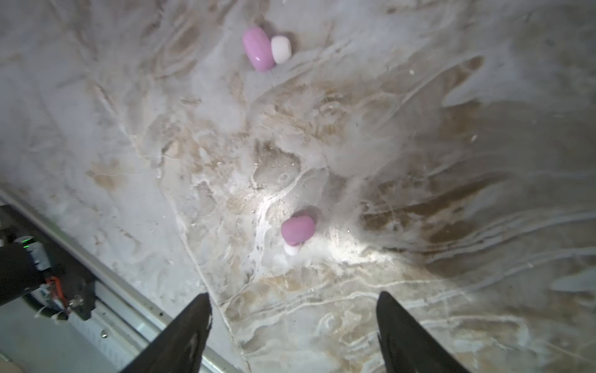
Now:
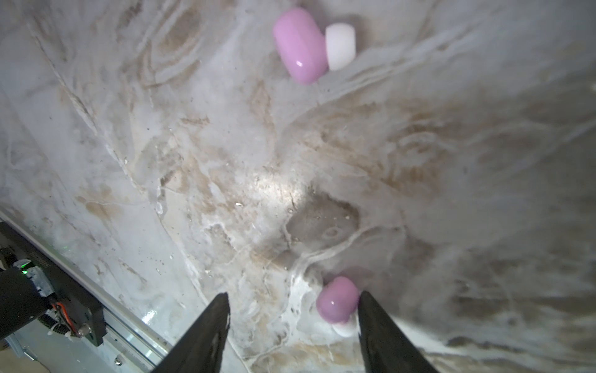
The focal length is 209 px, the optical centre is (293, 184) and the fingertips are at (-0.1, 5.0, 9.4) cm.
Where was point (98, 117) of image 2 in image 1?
[116, 102]
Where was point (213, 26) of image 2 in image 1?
[207, 37]
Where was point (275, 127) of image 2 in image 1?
[245, 103]
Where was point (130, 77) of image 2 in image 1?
[146, 71]
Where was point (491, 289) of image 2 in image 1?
[381, 205]
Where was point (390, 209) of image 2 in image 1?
[318, 155]
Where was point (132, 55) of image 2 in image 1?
[149, 56]
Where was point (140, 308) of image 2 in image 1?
[132, 272]
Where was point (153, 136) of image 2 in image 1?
[159, 114]
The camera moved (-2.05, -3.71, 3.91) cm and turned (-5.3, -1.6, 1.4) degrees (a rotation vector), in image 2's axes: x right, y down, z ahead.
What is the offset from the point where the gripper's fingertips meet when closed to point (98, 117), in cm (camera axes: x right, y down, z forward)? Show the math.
In image 1: (116, 102)
Lens distortion: small, but non-square pixels can throw off triangulation
Depth ≈ 13.5 cm
Right of the camera ≈ -12.7 cm
Down from the camera ≈ -4.1 cm
From the fingertips = (right, down, depth) - fingertips = (-12.7, -4.1, 13.5) - (-0.1, 5.0, 9.4) = (-12.6, -9.1, 4.1) cm
Between the fingers? no
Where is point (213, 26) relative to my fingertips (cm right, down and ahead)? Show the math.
In image 1: (207, 37)
Lens distortion: small, but non-square pixels can throw off triangulation
Depth ≈ 8.8 cm
Right of the camera ≈ -3.4 cm
Down from the camera ≈ -6.2 cm
From the fingertips = (right, down, depth) - fingertips = (-3.4, -6.2, 8.8) - (-0.1, 5.0, 9.4) = (-3.3, -11.2, -0.6) cm
Between the fingers? no
